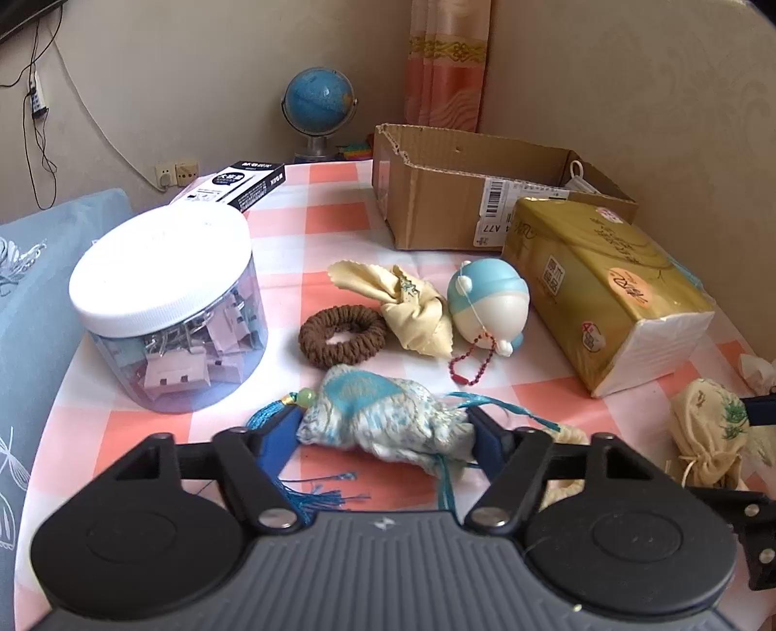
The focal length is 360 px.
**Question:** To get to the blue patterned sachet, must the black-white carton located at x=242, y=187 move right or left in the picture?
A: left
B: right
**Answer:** B

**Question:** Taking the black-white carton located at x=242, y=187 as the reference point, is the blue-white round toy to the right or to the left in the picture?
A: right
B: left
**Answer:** A

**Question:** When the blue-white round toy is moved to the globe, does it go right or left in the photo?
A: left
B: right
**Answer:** A

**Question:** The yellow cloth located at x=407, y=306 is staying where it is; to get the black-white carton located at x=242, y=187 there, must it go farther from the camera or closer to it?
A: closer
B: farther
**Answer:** A

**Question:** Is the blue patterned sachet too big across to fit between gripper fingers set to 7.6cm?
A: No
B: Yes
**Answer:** A

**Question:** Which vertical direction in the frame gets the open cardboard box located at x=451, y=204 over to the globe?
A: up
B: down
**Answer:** A

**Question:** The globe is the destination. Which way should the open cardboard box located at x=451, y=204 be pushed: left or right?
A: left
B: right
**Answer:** A

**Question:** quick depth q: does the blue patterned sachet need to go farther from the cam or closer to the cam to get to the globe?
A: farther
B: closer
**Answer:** A

